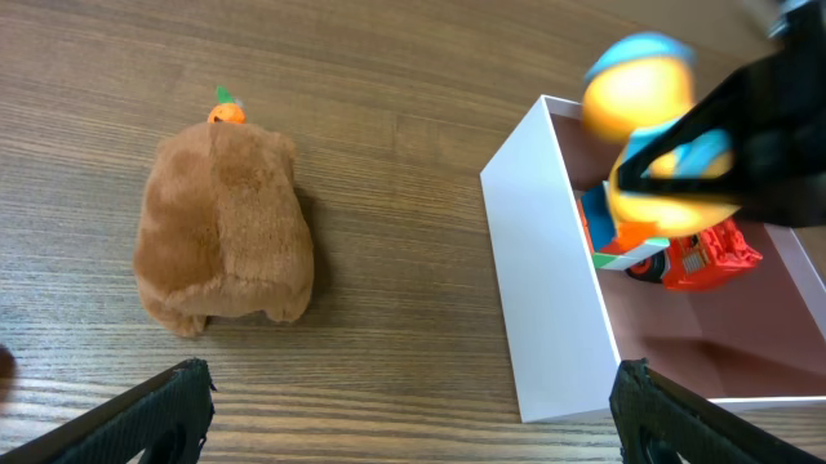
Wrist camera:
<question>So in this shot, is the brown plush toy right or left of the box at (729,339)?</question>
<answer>Left.</answer>
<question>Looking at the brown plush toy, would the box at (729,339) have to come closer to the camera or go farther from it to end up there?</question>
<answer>Closer.</answer>
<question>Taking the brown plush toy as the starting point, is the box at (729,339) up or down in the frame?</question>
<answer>Down.</answer>
